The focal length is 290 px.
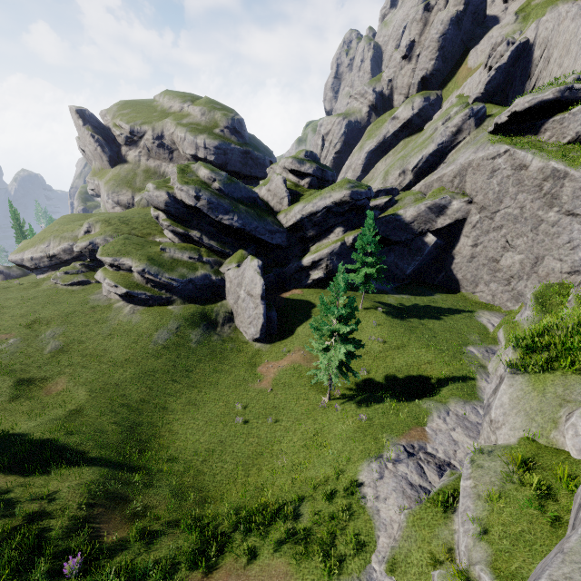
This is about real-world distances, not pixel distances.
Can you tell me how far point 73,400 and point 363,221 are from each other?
34.0 metres

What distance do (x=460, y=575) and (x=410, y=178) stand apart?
48959mm

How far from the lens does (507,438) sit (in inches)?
458

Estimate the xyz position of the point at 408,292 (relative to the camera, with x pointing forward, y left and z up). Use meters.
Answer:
(38.66, -15.64, -0.30)

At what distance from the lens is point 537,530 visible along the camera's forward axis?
8.34 m

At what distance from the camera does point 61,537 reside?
42.8 ft

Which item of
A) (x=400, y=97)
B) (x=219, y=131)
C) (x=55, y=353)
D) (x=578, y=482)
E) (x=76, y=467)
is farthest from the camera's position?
(x=400, y=97)

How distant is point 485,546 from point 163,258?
117 ft

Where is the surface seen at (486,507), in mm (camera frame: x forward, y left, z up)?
(9312, -6271, -6941)

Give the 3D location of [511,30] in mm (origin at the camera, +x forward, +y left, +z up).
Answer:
(57031, -43397, 51061)

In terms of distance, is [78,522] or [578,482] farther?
[78,522]

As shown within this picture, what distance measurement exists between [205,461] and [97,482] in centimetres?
611

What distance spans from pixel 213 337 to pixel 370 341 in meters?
16.6

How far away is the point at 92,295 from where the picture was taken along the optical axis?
116ft

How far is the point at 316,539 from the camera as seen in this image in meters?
11.9

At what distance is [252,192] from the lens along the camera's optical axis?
125ft

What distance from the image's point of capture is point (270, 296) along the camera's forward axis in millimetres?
37438

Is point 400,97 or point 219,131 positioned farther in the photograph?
point 400,97

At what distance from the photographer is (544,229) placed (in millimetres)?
28984

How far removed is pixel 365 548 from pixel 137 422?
18155 millimetres

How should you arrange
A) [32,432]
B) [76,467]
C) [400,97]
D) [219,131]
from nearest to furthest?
[76,467]
[32,432]
[219,131]
[400,97]

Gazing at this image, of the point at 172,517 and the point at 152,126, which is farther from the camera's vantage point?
the point at 152,126

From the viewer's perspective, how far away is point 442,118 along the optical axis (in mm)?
48094
